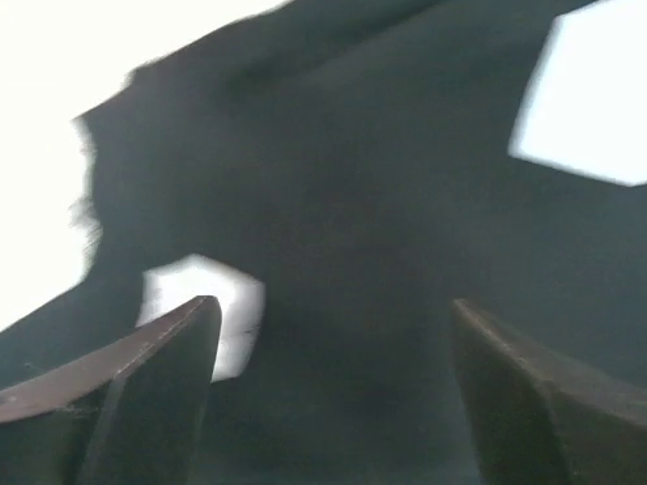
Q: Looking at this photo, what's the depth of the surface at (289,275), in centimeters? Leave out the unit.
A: 19.0
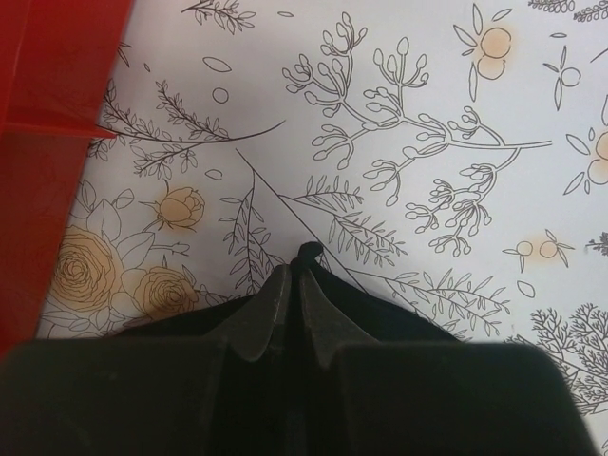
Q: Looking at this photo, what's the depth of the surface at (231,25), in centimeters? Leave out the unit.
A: 13.8
